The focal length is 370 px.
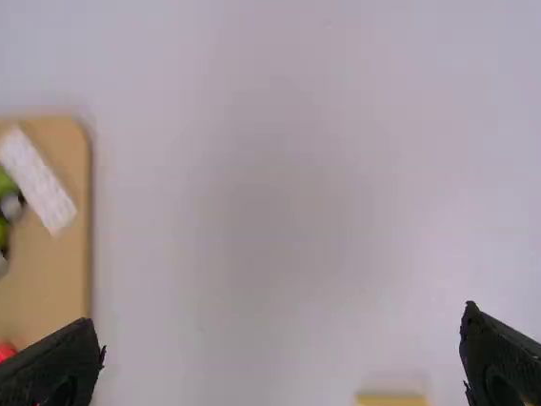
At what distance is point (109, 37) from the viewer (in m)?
0.319

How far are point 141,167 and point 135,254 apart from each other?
0.072 meters

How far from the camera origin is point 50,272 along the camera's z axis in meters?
0.318

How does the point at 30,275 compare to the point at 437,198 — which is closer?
the point at 437,198

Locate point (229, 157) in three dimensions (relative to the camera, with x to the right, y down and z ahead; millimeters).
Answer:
(-32, -35, 291)

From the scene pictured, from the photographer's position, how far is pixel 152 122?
1.005 feet

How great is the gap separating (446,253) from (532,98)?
119 millimetres

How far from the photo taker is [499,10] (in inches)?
9.91

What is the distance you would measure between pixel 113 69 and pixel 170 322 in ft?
0.710

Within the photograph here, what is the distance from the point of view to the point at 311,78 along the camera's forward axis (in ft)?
0.914

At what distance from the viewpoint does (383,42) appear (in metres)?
0.268

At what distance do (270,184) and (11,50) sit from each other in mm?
274

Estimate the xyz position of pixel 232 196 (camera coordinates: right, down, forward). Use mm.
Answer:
(-29, -5, 288)

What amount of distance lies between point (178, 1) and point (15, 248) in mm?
254

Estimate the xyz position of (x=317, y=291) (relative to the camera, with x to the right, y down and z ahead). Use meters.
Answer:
(0.035, 0.064, 0.271)

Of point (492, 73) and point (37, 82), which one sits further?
point (37, 82)

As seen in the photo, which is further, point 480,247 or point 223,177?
point 223,177

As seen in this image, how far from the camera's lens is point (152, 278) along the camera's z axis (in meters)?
0.301

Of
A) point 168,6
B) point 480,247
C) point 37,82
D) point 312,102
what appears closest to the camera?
point 480,247

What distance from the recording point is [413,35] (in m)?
0.264

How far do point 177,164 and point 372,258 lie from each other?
16.7cm

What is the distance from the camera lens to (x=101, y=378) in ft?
1.010

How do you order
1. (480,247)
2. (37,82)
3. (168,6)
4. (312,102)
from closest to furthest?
1. (480,247)
2. (312,102)
3. (168,6)
4. (37,82)
